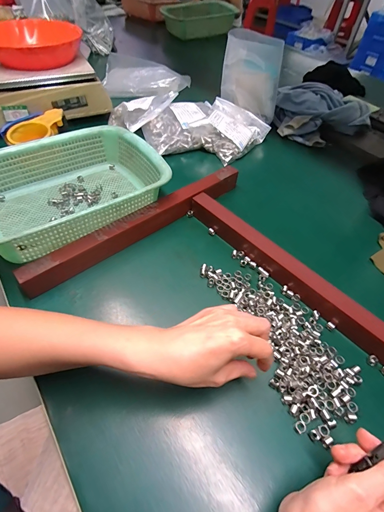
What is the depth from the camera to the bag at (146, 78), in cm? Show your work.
Edges: (106, 68), (190, 86)
Actual size parallel to the image plane ≈ 25.1 cm
Apparent size = sqrt((190 - 106)^2 + (86 - 68)^2) = 86 px
Focal length ≈ 280 px
Depth = focal length * actual size / apparent size = 280 * 25.1 / 86 = 81.7 cm
